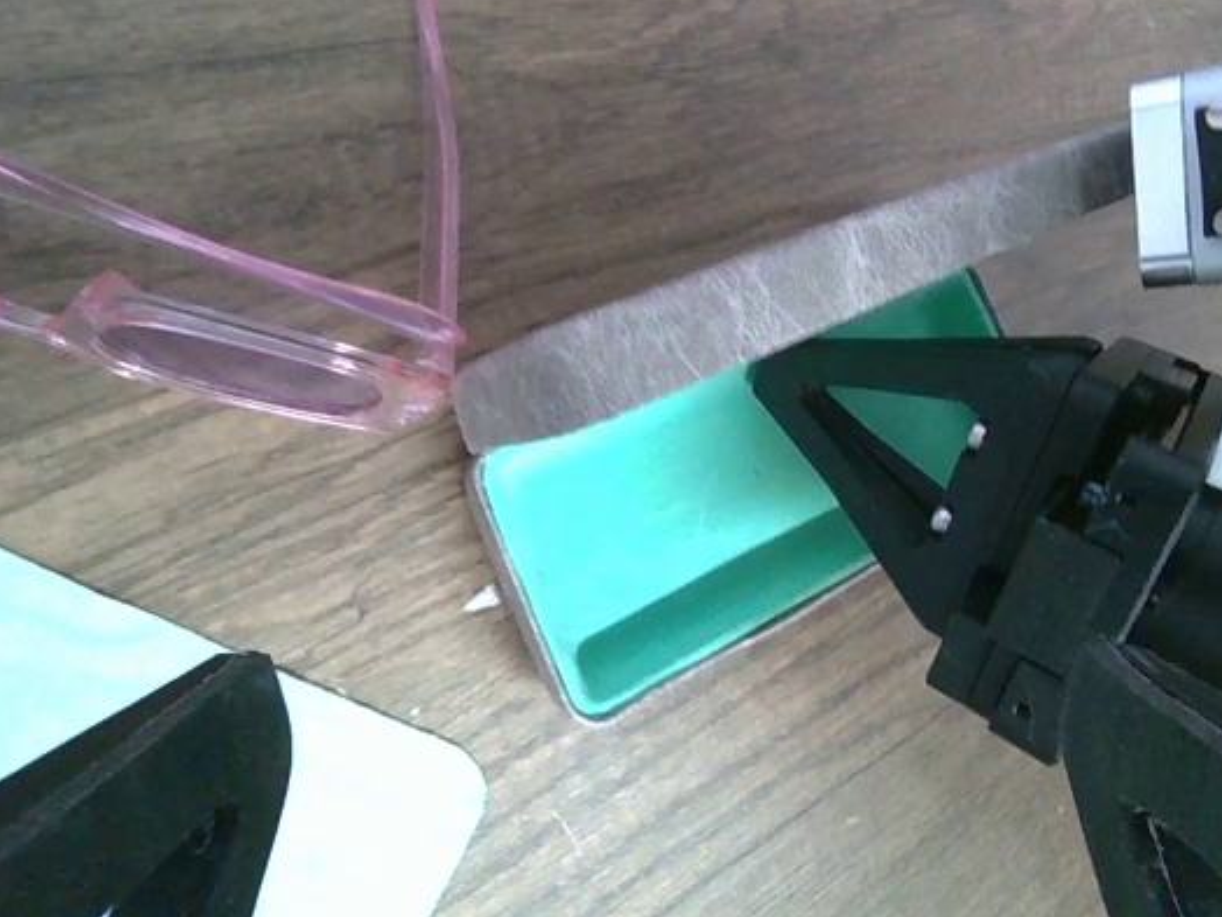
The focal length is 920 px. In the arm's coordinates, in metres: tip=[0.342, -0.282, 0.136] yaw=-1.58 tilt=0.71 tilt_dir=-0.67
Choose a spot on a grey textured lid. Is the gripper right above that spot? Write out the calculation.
Grey textured lid: pixel (581, 372)
Going straight down, the gripper lands at: (417, 578)
Error right in the image ≈ 0.010 m
Error up in the image ≈ 0.039 m
Image right, in the arm's axes = (cos(yaw), sin(yaw)) = (cos(-1.58), sin(-1.58)) = (-0.009, -1.000)
Image up, in the arm's axes = (-sin(yaw), cos(yaw)) = (1.000, -0.009)
Move = error right · image right + error up · image up = 0.010 · (-0.009, -1.000) + 0.039 · (1.000, -0.009) = (0.039, -0.010) m
New position = tip + move = (0.342, -0.282) + (0.039, -0.010) = (0.381, -0.292) m
Distance to move = √(0.039² + (-0.010)²) = 0.040 m
Lined up (within 0.02 m)? 0.040 ≥ 0.02, so no
